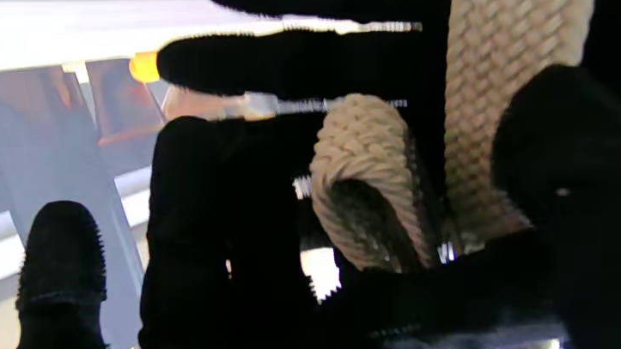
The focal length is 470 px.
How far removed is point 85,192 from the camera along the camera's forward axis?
14.91 inches

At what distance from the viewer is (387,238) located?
0.122 meters

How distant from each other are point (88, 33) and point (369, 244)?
1.225 ft

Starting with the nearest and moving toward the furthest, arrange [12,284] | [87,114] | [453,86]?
[453,86] < [12,284] < [87,114]

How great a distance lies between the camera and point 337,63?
5.66 inches

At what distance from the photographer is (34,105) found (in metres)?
0.355

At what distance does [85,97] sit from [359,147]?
0.347 meters

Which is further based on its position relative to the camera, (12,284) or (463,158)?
(12,284)

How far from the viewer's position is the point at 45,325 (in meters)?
0.093

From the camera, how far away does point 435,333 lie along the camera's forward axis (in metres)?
0.097

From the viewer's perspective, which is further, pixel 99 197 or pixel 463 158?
pixel 99 197

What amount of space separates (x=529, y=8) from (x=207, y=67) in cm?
8.1

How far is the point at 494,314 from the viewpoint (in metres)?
0.093

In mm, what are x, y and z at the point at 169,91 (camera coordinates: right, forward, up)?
(-139, 454, 81)

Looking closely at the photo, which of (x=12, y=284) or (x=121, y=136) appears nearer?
(x=12, y=284)

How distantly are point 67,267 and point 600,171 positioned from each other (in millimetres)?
100

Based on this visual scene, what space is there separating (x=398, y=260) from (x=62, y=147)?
1.102 feet

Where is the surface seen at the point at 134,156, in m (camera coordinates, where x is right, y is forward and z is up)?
(-0.160, 0.415, 0.016)

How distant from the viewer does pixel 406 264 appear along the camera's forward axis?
12.2 centimetres

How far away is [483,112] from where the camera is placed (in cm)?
12.0

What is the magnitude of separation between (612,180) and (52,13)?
16.59 inches

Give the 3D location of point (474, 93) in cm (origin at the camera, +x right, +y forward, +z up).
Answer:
(4.0, 12.1, 2.0)

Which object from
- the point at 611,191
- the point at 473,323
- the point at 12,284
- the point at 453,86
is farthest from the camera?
the point at 12,284
